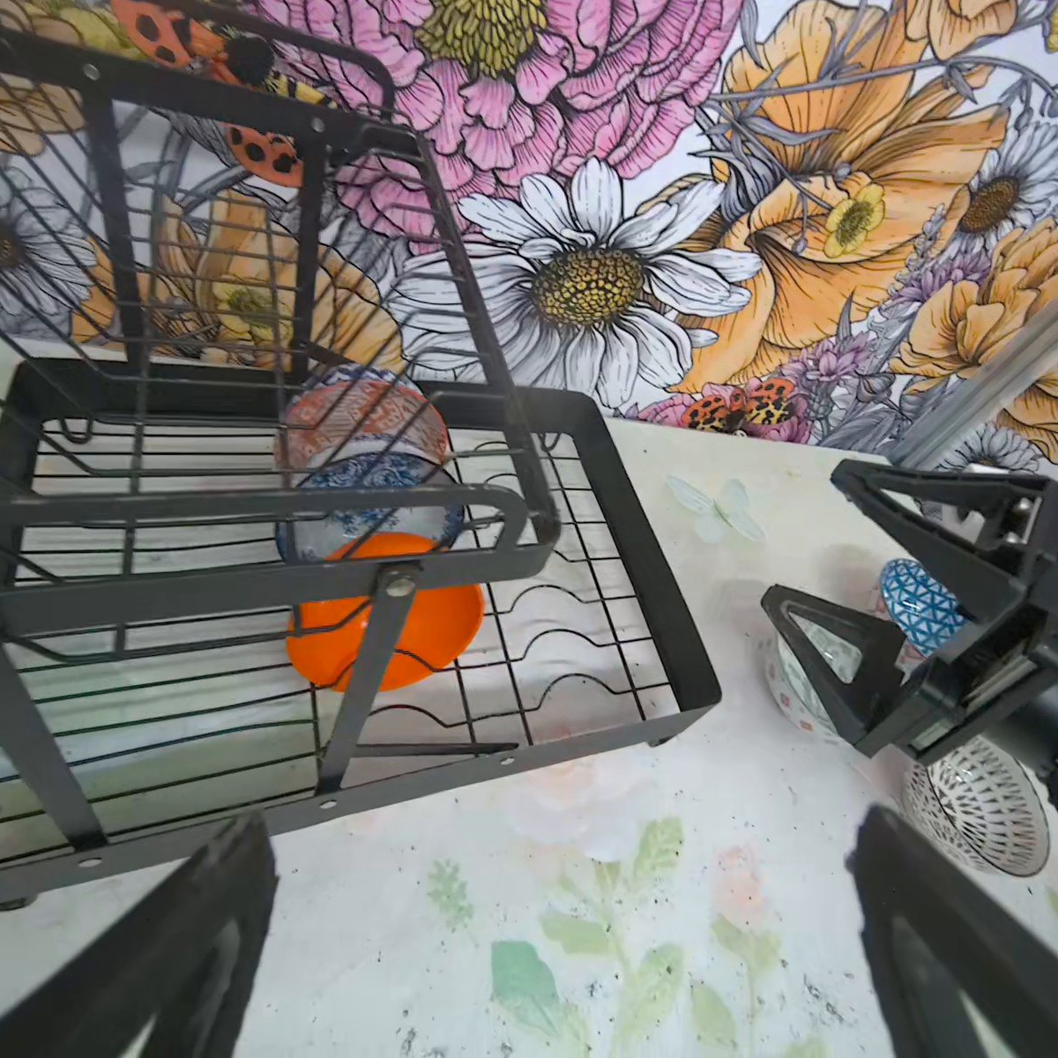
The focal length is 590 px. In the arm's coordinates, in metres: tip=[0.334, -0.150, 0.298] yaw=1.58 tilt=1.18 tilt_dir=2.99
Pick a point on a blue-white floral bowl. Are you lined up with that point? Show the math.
Blue-white floral bowl: pixel (386, 468)
Where the gripper would land if lowered vertically: (370, 974)
Error right in the image: about -0.048 m (as if seen from straight overhead; perspective puts the point's pixel right of the landing spot)
Error up in the image: about 0.227 m
Image right, in the arm's axes = (cos(yaw), sin(yaw)) = (cos(1.58), sin(1.58)) = (-0.009, 1.000)
Image up, in the arm's axes = (-sin(yaw), cos(yaw)) = (-1.000, -0.009)
Move = error right * image right + error up * image up = -0.048 * (-0.009, 1.000) + 0.227 * (-1.000, -0.009) = (-0.227, -0.050) m
Target = tip + move = (0.334, -0.150) + (-0.227, -0.050) = (0.107, -0.200) m
Distance to move = sqrt((-0.227)^2 + (-0.050)^2) = 0.232 m
Lined up (within 0.02 m)? 0.232 >= 0.02, so no
